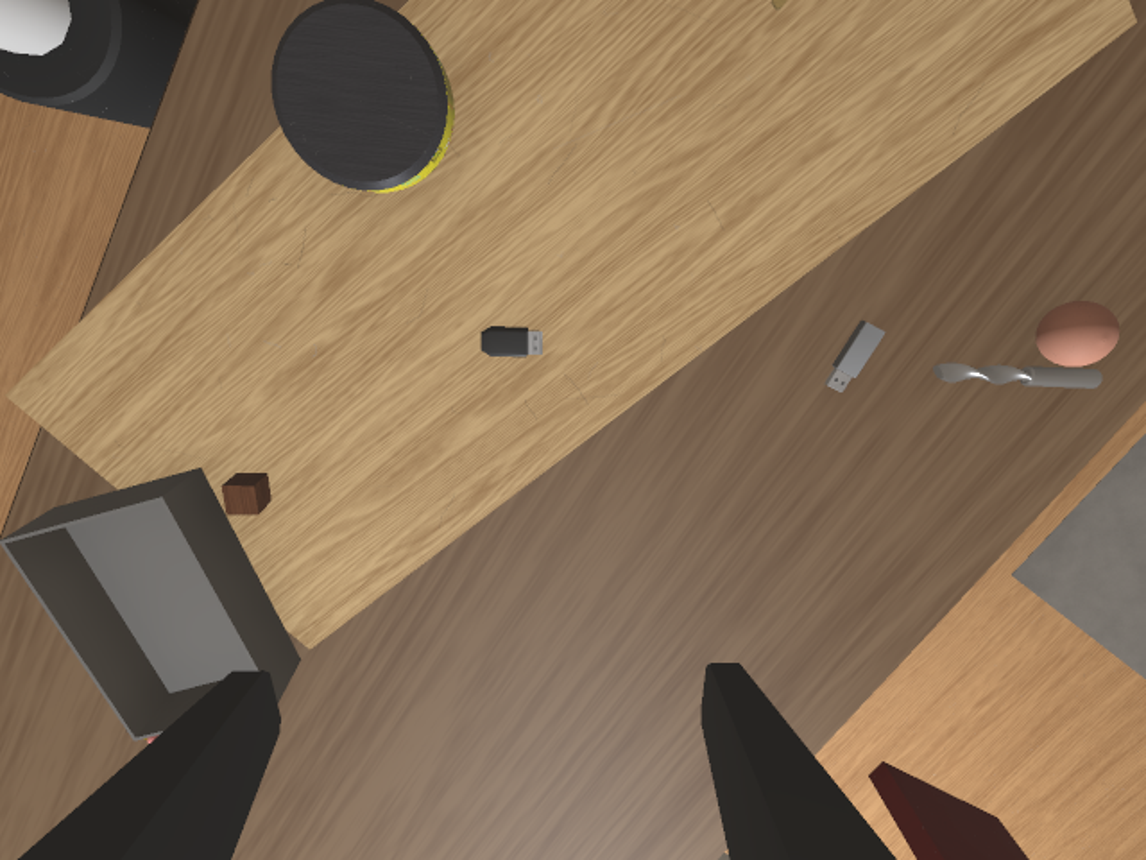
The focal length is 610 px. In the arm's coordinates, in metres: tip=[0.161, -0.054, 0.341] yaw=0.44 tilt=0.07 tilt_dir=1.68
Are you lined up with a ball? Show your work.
Ball: at (1077, 334)
Where the gripper would land: (526, 334)
Error right in the picture ≈ 0.322 m
Error up in the picture ≈ 0.004 m
Picture right, in the arm's axes = (cos(yaw), sin(yaw)) = (cos(0.44), sin(0.44)) = (0.905, 0.426)
Picture up, in the arm's axes = (-sin(yaw), cos(yaw)) = (-0.426, 0.905)
Move = error right · picture right + error up · picture up = 0.322 · (0.905, 0.426) + 0.004 · (-0.426, 0.905) = (0.290, 0.141) m
New position = tip + move = (0.161, -0.054) + (0.290, 0.141) = (0.451, 0.087) m
Distance to move = √(0.290² + 0.141²) = 0.322 m
Lined up (within 0.02 m)? 0.322 ≥ 0.02, so no
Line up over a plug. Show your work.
Plug: at (511, 341)
Where the gripper would land: (526, 334)
Error right in the picture ≈ -0.009 m
Error up in the picture ≈ -0.005 m
Picture right, in the arm's axes = (cos(yaw), sin(yaw)) = (cos(0.44), sin(0.44)) = (0.905, 0.426)
Picture up, in the arm's axes = (-sin(yaw), cos(yaw)) = (-0.426, 0.905)
Move = error right · picture right + error up · picture up = -0.009 · (0.905, 0.426) + (-0.005) · (-0.426, 0.905) = (-0.006, -0.008) m
New position = tip + move = (0.161, -0.054) + (-0.006, -0.008) = (0.155, -0.062) m
Distance to move = √((-0.006)² + (-0.008)²) = 0.010 m
Lined up before the move (within 0.02 m)? 0.010 < 0.02, so yes
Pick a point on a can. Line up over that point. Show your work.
Can: at (362, 95)
Where the gripper would land: (526, 334)
Error right in the picture ≈ -0.077 m
Error up in the picture ≈ 0.121 m
Picture right, in the arm's axes = (cos(yaw), sin(yaw)) = (cos(0.44), sin(0.44)) = (0.905, 0.426)
Picture up, in the arm's axes = (-sin(yaw), cos(yaw)) = (-0.426, 0.905)
Move = error right · picture right + error up · picture up = -0.077 · (0.905, 0.426) + 0.121 · (-0.426, 0.905) = (-0.121, 0.077) m
New position = tip + move = (0.161, -0.054) + (-0.121, 0.077) = (0.040, 0.023) m
Distance to move = √((-0.121)² + 0.077²) = 0.143 m
Lined up before the move (within 0.02 m)? 0.143 ≥ 0.02, so no
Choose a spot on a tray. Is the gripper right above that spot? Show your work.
Tray: at (153, 597)
Where the gripper would land: (526, 334)
Error right in the picture ≈ -0.258 m
Error up in the picture ≈ -0.182 m
Picture right, in the arm's axes = (cos(yaw), sin(yaw)) = (cos(0.44), sin(0.44)) = (0.905, 0.426)
Picture up, in the arm's axes = (-sin(yaw), cos(yaw)) = (-0.426, 0.905)
Move = error right · picture right + error up · picture up = -0.258 · (0.905, 0.426) + (-0.182) · (-0.426, 0.905) = (-0.156, -0.275) m
New position = tip + move = (0.161, -0.054) + (-0.156, -0.275) = (0.005, -0.329) m
Distance to move = √((-0.156)² + (-0.275)²) = 0.316 m
Lined up (within 0.02 m)? 0.316 ≥ 0.02, so no
